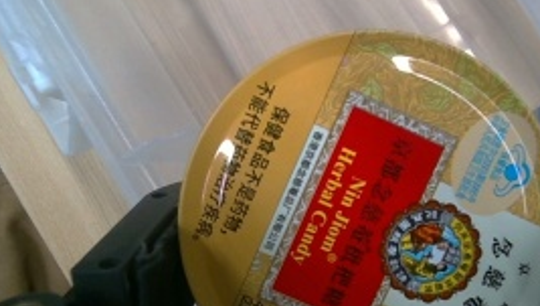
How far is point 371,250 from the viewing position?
72mm

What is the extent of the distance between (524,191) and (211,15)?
19.3 cm

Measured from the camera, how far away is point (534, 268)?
6.9 centimetres

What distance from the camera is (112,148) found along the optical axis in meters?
0.132

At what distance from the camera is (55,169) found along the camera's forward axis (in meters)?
0.240

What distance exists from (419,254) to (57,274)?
0.258 m

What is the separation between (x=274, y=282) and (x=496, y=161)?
0.043 meters

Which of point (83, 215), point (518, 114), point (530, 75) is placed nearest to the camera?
point (518, 114)

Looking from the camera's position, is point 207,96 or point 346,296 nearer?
point 346,296

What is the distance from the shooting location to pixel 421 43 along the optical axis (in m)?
0.070

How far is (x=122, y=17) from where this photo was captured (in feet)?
0.784

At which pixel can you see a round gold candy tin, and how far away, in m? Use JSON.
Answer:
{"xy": [371, 219], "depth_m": 0.072}

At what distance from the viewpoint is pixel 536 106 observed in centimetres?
20.3

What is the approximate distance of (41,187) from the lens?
24.0cm

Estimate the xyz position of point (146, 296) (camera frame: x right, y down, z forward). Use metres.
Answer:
(-0.018, 0.022, 0.068)

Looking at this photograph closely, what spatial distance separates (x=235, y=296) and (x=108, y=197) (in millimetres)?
176

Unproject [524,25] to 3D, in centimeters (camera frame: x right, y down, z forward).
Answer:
(12.6, -6.3, 20.6)

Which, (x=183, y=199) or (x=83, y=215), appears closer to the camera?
(x=183, y=199)
